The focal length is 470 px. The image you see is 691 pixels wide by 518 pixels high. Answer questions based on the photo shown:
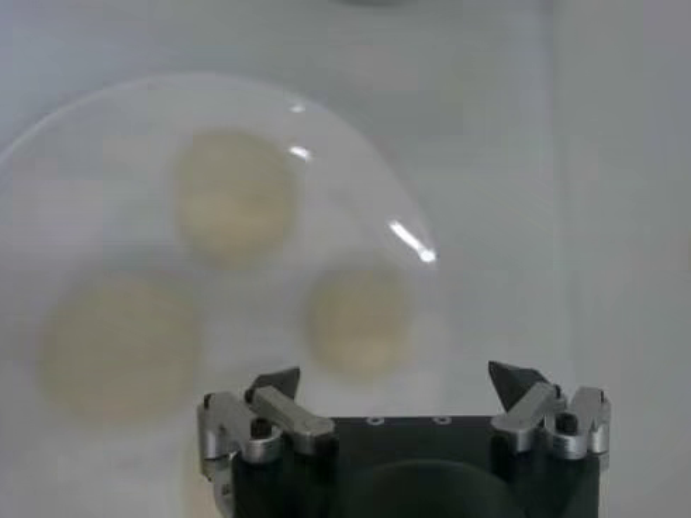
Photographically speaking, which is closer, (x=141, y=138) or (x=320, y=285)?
(x=141, y=138)

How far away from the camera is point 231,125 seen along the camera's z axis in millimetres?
310

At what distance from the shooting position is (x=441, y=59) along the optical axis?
439mm

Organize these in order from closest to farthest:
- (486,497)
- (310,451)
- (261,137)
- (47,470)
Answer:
(486,497), (310,451), (47,470), (261,137)

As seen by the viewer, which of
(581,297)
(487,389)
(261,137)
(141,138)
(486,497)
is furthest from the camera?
(581,297)

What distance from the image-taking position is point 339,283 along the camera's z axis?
1.142 ft

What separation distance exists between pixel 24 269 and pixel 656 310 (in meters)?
0.512

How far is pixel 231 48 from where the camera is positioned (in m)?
0.335

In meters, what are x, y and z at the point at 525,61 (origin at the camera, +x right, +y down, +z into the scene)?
(0.201, -0.219, 0.504)

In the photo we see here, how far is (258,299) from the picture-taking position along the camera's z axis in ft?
1.038

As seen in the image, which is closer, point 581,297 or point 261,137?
point 261,137

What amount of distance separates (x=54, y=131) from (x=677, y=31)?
20.82 inches

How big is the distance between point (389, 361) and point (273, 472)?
225 millimetres

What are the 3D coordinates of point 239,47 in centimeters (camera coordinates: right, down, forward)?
(-7.5, -15.1, 33.8)

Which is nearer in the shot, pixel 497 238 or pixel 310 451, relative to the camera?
pixel 310 451

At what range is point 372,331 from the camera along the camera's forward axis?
1.169 ft

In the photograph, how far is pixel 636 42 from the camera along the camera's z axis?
1.513 feet

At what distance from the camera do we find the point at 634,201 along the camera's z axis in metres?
0.459

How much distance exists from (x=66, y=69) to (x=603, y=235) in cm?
49.4

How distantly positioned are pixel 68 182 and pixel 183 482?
0.600 ft

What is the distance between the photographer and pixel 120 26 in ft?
0.982

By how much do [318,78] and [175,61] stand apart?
0.107 m

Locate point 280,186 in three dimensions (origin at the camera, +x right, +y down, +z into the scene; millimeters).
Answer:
(-45, -51, 331)
